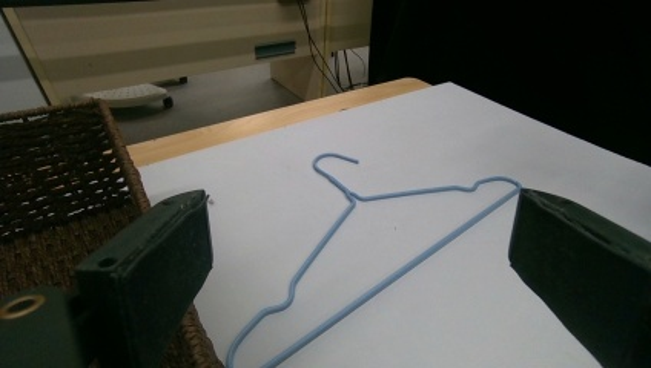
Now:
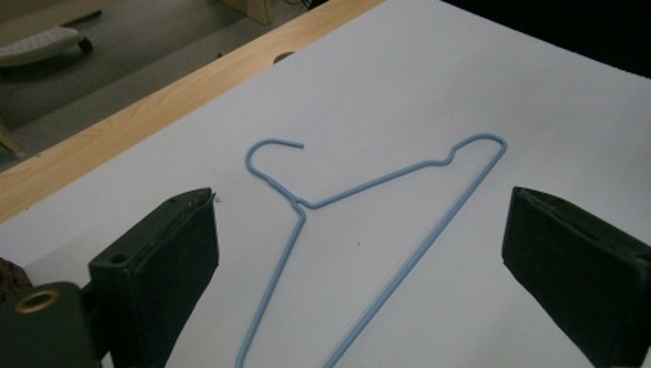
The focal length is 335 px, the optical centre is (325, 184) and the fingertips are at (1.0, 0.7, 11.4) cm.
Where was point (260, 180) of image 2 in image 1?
[322, 176]
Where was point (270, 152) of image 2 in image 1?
[332, 161]
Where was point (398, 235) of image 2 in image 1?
[427, 229]
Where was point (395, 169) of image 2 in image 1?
[429, 187]
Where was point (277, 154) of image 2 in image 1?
[337, 163]
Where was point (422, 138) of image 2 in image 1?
[452, 172]
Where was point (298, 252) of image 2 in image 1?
[347, 225]
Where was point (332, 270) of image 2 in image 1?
[372, 241]
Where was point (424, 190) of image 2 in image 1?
[451, 204]
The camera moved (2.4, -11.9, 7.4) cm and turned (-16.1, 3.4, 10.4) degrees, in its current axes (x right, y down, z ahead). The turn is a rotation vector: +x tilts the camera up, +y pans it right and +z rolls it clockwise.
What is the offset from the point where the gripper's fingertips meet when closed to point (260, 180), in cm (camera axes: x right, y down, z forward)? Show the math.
In image 1: (322, 176)
Lens distortion: small
Without the rotation = (322, 176) rotated by (16.1, -3.4, -10.4) degrees = (291, 82)
Parallax in y = 82 - 180 = -98 px
Pixels from centre = 82 - 184 = -102 px
Depth = (focal length * move down - pixels from centre * move ahead) / parallax = (335 * (-11.9) - (-102) * 7.4) / (-98) = (-3986.5 - (-754.8)) / (-98) = -3231.7 / (-98) = 33.0 cm
Right of the camera = (x - centre x) * depth / focal length = (260 - 325) * 33.0 / 335 = -6.4 cm
Down from the camera = (y - centre y) * depth / focal length = (180 - 184) * 33.0 / 335 = -0.4 cm
From the fingertips = (right, down, depth) - fingertips = (-6.4, -0.4, 33.0) - (1.0, 0.7, 11.4) = (-7.4, -1.1, 21.6) cm
Between the fingers? no
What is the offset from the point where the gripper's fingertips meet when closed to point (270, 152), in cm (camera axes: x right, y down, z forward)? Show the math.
In image 1: (332, 161)
Lens distortion: small
Without the rotation = (332, 161) rotated by (16.1, -3.4, -10.4) degrees = (298, 63)
Parallax in y = 63 - 152 = -89 px
Pixels from centre = 63 - 184 = -121 px
Depth = (focal length * move down - pixels from centre * move ahead) / parallax = (335 * (-11.9) - (-121) * 7.4) / (-89) = (-3986.5 - (-895.4)) / (-89) = -3091.1 / (-89) = 34.7 cm
Right of the camera = (x - centre x) * depth / focal length = (270 - 325) * 34.7 / 335 = -5.7 cm
Down from the camera = (y - centre y) * depth / focal length = (152 - 184) * 34.7 / 335 = -3.3 cm
From the fingertips = (right, down, depth) - fingertips = (-5.7, -3.3, 34.7) - (1.0, 0.7, 11.4) = (-6.7, -4.0, 23.3) cm
Between the fingers? no
